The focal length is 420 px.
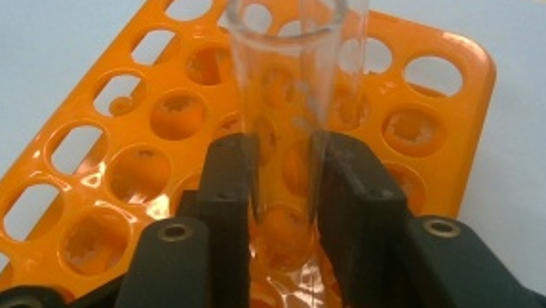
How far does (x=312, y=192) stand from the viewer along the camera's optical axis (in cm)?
8.6

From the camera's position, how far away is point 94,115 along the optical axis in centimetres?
12.9

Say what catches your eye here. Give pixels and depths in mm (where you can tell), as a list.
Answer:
- clear glass test tube [284, 50]
- orange rack [461, 67]: 134 mm

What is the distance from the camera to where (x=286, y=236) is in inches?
3.47

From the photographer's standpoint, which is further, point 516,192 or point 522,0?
point 522,0

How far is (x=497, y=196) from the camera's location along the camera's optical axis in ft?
0.541

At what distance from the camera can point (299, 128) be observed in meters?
0.071

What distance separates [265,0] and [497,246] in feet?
0.440

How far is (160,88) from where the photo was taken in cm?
13.4

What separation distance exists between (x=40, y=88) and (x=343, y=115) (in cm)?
15.6

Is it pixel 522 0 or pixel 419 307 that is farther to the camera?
pixel 522 0

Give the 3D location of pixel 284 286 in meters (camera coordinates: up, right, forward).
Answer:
(-0.029, 0.002, 0.090)

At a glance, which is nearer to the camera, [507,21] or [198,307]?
[198,307]

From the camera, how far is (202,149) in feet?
0.399

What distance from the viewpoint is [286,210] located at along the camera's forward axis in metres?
0.085

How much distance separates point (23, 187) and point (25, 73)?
0.114 m

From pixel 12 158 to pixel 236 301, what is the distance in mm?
154

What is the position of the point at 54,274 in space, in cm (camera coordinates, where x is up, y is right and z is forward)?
(-3.2, -5.7, 10.4)
